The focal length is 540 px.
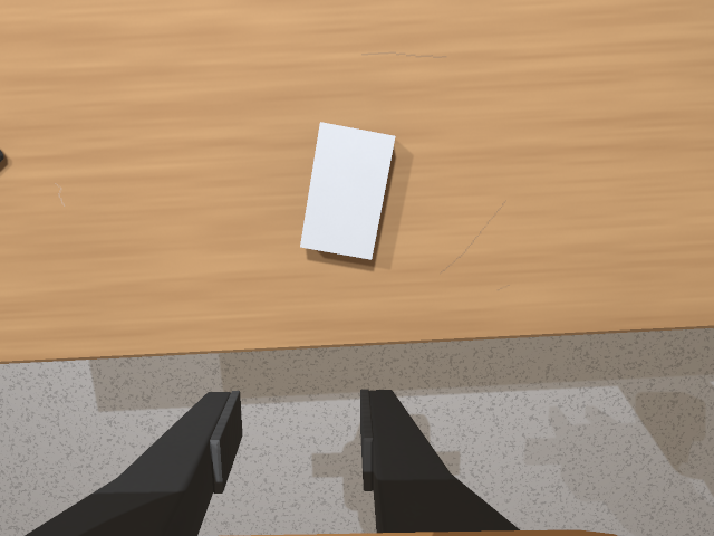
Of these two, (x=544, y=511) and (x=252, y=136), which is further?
(x=544, y=511)

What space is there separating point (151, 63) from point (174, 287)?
0.09 meters

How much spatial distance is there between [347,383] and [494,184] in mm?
1080

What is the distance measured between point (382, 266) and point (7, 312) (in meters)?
0.16

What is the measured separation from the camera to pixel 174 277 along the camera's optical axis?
0.719 ft

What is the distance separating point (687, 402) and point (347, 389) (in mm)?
801

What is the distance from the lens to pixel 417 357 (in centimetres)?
123.2

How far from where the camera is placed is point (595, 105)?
204 mm

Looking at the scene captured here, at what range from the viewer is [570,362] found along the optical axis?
4.058ft

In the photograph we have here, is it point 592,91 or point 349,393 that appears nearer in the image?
point 592,91

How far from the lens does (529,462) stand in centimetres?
129.8

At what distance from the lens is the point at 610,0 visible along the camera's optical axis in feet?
0.64

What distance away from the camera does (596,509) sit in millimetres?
1330

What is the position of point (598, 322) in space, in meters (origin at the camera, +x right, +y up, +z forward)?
(0.101, -0.023, 0.225)

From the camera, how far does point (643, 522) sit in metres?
1.34

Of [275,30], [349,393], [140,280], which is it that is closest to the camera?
[275,30]

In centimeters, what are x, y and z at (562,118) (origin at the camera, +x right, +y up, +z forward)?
(7.9, 5.7, 20.5)
